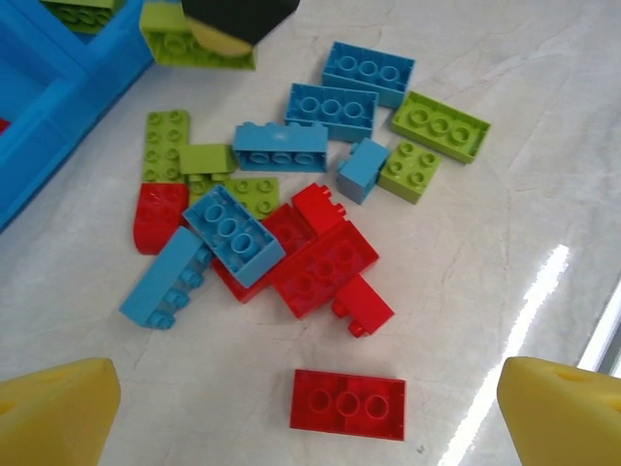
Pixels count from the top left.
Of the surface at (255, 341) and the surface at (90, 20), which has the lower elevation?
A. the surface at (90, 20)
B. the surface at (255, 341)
B
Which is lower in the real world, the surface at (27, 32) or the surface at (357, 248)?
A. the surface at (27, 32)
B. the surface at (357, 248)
B
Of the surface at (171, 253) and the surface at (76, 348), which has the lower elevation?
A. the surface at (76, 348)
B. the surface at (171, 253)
A
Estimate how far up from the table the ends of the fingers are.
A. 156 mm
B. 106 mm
A
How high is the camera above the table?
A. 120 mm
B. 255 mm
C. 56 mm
B
